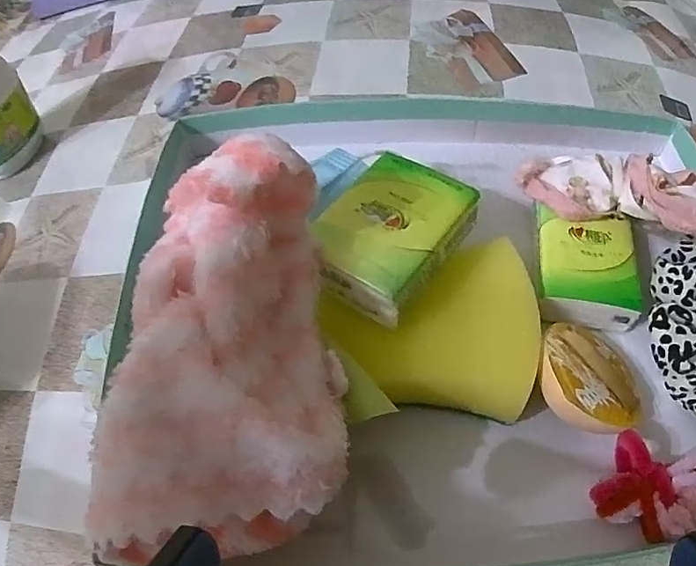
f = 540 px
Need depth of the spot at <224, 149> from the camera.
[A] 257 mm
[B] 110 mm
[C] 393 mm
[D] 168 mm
D
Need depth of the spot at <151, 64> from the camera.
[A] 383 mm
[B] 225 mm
A
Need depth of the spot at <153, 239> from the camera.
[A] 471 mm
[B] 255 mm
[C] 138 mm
B
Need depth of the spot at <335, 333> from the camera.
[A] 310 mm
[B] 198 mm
B
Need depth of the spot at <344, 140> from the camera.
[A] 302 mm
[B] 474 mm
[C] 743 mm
A
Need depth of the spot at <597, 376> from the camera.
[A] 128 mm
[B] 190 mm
B
